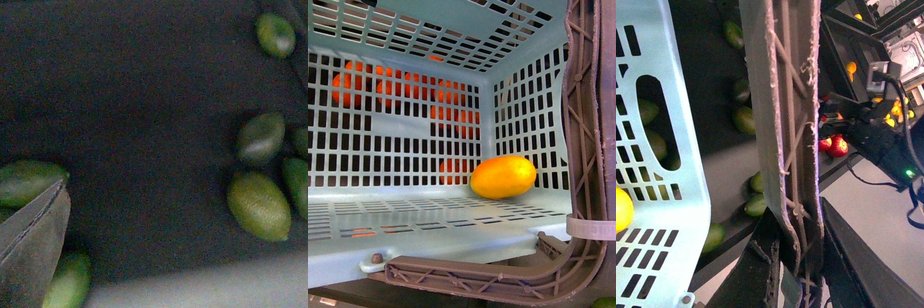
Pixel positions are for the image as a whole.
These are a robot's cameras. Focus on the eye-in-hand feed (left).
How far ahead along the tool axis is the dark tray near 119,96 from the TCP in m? 0.401 m
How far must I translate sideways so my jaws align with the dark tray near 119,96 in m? 0.090 m left
